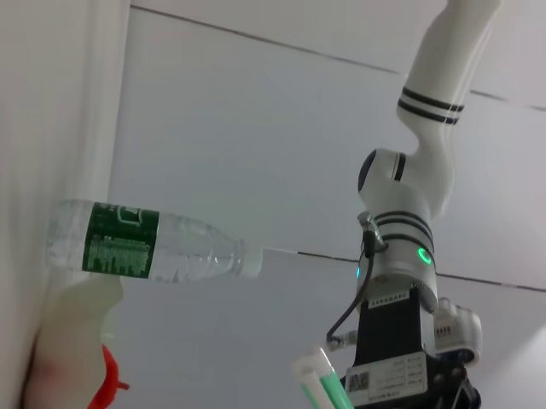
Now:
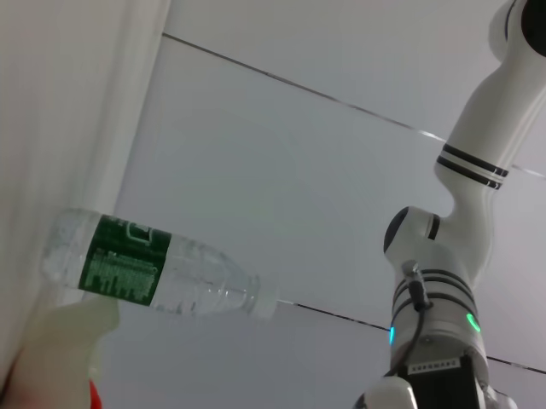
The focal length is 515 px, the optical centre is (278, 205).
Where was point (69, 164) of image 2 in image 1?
[57, 162]
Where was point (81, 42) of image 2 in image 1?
[49, 60]
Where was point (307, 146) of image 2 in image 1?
[287, 101]
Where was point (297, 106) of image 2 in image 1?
[273, 62]
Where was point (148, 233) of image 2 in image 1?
[137, 214]
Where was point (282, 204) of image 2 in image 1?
[270, 159]
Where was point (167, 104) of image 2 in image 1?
[146, 74]
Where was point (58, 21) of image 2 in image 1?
[25, 56]
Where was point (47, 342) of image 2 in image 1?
[62, 318]
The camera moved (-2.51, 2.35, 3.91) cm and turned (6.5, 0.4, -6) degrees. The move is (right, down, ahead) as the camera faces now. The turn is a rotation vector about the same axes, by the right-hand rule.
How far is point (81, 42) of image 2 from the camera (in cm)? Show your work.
Match in image 1: (49, 60)
Lens distortion: small
Without the rotation = (49, 60) rotated by (-6.5, -0.4, 6) degrees = (64, 98)
Disparity in y = 98 - 42 = 56 px
Pixels from centre = 98 - 205 = -107 px
Depth = (focal length * move down - pixels from centre * move ahead) / disparity = (515 * 2.35 - (-107) * 3.91) / 56 = (1210.25 - (-418.37)) / 56 = 1628.62 / 56 = 29.1 cm
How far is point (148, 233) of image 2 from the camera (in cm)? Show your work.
Match in image 1: (137, 214)
Lens distortion: small
Without the rotation = (137, 214) rotated by (-6.5, -0.4, 6) degrees = (129, 258)
Disparity in y = 258 - 233 = 25 px
Pixels from centre = 258 - 205 = 53 px
Depth = (focal length * move down - pixels from centre * move ahead) / disparity = (515 * 2.35 - 53 * 3.91) / 25 = (1210.25 - 207.23) / 25 = 1003.02 / 25 = 40.1 cm
